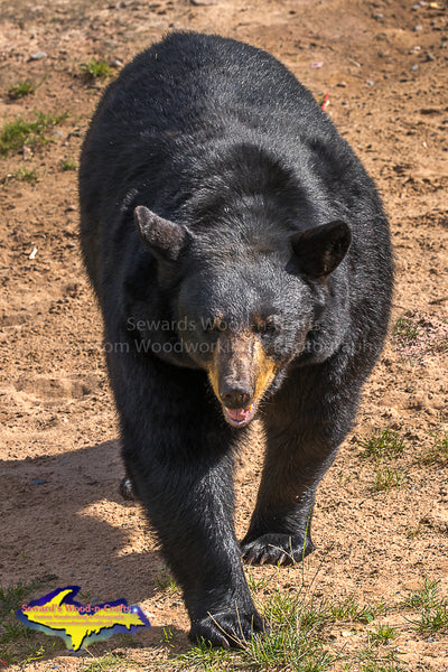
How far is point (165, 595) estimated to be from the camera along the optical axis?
5.09 metres

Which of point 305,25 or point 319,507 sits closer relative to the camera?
point 319,507

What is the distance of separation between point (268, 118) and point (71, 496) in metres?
2.90

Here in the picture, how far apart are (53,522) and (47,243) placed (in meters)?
3.77

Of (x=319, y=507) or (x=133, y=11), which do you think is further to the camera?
(x=133, y=11)

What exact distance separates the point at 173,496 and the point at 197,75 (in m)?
2.46

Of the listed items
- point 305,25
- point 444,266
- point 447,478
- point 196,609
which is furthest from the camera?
point 305,25

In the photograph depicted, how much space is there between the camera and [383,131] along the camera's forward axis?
32.6 feet

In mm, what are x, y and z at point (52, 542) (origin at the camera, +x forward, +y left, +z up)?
(5770, 1061, -1275)

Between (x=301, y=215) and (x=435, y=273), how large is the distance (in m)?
3.65

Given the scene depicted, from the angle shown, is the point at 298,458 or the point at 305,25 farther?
the point at 305,25

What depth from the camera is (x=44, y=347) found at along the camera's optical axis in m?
7.90

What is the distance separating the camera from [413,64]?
11055 millimetres

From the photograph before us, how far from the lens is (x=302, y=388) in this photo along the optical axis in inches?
190

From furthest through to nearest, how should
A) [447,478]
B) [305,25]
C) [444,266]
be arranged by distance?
[305,25] → [444,266] → [447,478]

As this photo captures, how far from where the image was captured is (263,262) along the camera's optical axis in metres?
4.22

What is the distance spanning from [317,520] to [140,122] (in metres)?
2.62

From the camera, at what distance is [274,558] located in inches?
215

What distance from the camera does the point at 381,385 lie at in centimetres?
690

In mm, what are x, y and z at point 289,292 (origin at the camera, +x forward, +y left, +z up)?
(4242, -297, 196)

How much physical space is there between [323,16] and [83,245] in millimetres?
6804

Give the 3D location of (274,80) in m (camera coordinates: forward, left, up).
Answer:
(5.55, -0.30, 1.52)

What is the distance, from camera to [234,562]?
14.6 feet
